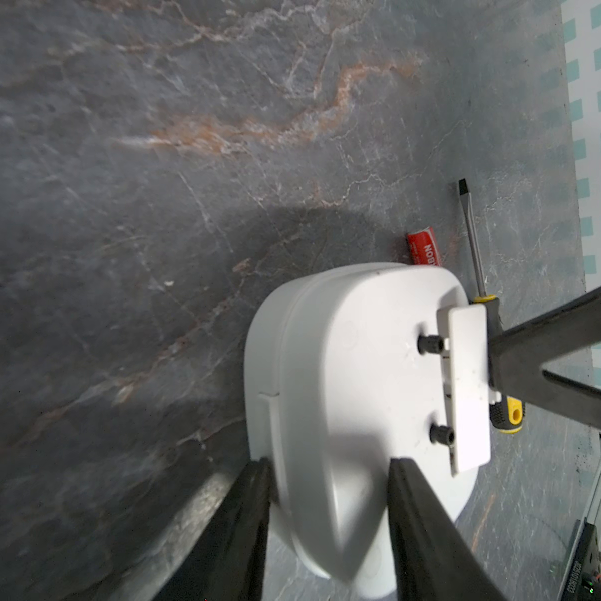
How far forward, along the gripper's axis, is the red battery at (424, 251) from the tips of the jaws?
The red battery at (424, 251): 4 in.
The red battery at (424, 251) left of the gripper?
No
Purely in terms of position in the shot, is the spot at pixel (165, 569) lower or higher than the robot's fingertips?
In the shot, the spot at pixel (165, 569) appears lower than the robot's fingertips.
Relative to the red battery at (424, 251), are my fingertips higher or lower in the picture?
The fingertips are lower in the picture.
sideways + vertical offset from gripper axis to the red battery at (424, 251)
It's 2 in to the right and 1 in up in the gripper's frame.
